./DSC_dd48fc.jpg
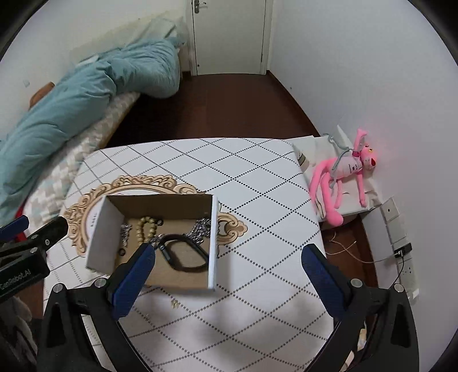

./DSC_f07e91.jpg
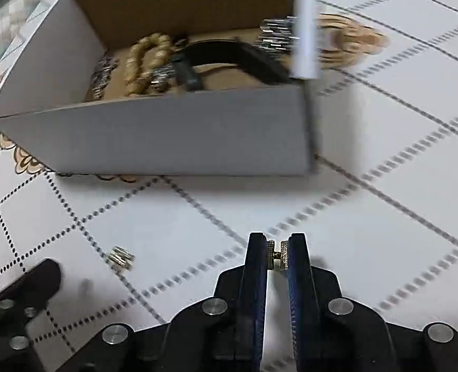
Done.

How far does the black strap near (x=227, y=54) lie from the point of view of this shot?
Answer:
Close to 7.4 inches.
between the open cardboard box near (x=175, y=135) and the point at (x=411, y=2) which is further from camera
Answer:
It would be the point at (x=411, y=2).
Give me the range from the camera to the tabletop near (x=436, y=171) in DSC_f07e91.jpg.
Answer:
Estimated at 5.5 inches.
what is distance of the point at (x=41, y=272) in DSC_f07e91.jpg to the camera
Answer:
The point at (x=41, y=272) in DSC_f07e91.jpg sits about 5.2 inches away.
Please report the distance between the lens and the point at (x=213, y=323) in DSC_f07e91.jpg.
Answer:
Looks like 2.7 inches.
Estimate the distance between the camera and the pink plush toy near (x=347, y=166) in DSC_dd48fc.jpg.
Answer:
It's 23.6 inches away.
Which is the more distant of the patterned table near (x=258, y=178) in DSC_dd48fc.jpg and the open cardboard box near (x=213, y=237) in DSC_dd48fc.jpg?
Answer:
The patterned table lies farther out.
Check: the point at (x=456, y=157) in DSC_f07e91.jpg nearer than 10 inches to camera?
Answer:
Yep.
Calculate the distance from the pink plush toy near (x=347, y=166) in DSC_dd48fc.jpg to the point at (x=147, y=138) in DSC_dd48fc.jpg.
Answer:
The distance is about 47.4 inches.
